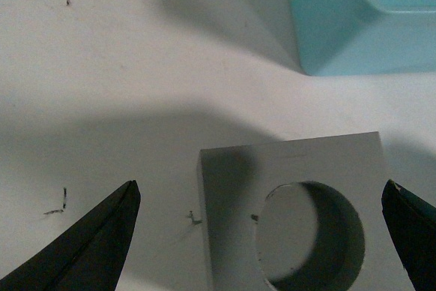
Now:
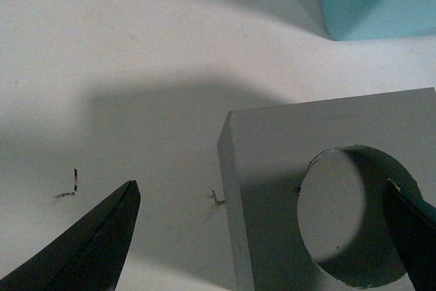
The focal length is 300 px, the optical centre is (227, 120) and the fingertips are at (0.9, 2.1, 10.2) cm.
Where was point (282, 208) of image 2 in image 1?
[241, 234]
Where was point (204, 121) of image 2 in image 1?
[186, 147]
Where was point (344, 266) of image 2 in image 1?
[297, 285]
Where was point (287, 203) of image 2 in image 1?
[246, 230]
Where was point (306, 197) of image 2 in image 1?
[266, 224]
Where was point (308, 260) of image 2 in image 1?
[262, 281]
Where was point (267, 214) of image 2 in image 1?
[229, 239]
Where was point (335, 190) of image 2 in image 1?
[291, 218]
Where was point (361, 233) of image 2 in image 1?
[312, 257]
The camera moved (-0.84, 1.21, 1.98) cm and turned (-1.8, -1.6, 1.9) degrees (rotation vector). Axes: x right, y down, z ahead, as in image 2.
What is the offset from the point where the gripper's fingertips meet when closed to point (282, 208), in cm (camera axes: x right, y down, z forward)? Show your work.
Same point in image 1: (241, 234)
Lens distortion: small
Without the rotation = (241, 234) rotated by (1.8, 1.6, -1.9) degrees = (253, 223)
Parallax in x = 253 − 282 = -29 px
Pixels from centre = 253 − 227 = 26 px
Depth = (focal length × move right − pixels from centre × move ahead) ÷ parallax = (300 × (-0.84) − 26 × 1.98) ÷ (-29) = (-252 − 51.48) ÷ (-29) = -303.48 ÷ (-29) = 10.5 cm
Right of the camera = (x − centre x) × depth ÷ focal length = (282 − 227) × 10.5 ÷ 300 = 1.9 cm
Down from the camera = (y − centre y) × depth ÷ focal length = (208 − 120) × 10.5 ÷ 300 = 3.1 cm
Offset = (right, down, depth) − fingertips = (1.9, 3.1, 10.5) − (0.9, 2.1, 10.2) = (1.0, 1.0, 0.3) cm
Would closing now pinch that exact spot? yes
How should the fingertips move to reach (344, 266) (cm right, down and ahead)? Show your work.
Same point in image 1: (297, 285)
Lens distortion: small
Without the rotation = (297, 285) rotated by (1.8, 1.6, -1.9) degrees = (310, 272)
Parallax in x = 310 − 344 = -34 px
Pixels from centre = 310 − 227 = 83 px
Depth = (focal length × move right − pixels from centre × move ahead) ÷ parallax = (300 × (-0.84) − 83 × 1.98) ÷ (-34) = (-252 − 164.34) ÷ (-34) = -416.34 ÷ (-34) = 12.2 cm
Right of the camera = (x − centre x) × depth ÷ focal length = (344 − 227) × 12.2 ÷ 300 = 4.8 cm
Down from the camera = (y − centre y) × depth ÷ focal length = (266 − 120) × 12.2 ÷ 300 = 5.9 cm
Offset = (right, down, depth) − fingertips = (4.8, 5.9, 12.2) − (0.9, 2.1, 10.2) = (3.9, 3.8, 2.0) cm
Would closing now pinch that exact spot? no
